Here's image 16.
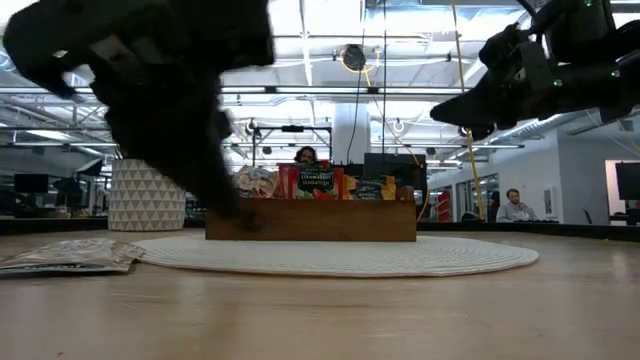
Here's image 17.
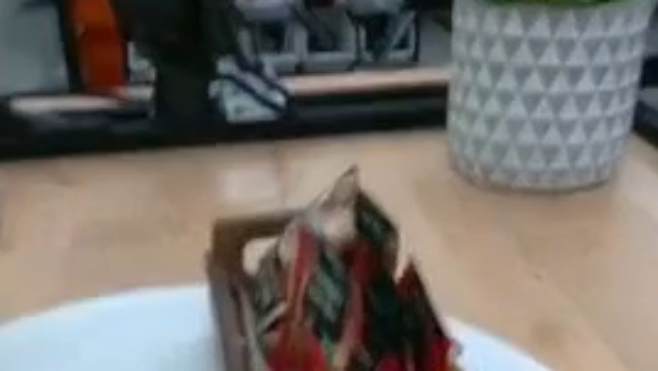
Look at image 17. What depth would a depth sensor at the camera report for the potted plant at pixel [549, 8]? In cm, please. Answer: ~51.6cm
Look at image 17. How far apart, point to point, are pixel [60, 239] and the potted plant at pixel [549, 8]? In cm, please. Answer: ~34.6cm
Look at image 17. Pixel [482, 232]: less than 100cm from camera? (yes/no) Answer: yes
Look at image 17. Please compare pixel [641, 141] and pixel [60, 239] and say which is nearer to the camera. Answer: pixel [60, 239]
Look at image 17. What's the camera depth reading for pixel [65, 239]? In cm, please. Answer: ~50.9cm
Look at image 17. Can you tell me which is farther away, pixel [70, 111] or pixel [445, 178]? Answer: pixel [70, 111]
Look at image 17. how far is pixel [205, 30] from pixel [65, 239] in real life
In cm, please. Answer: ~21.4cm
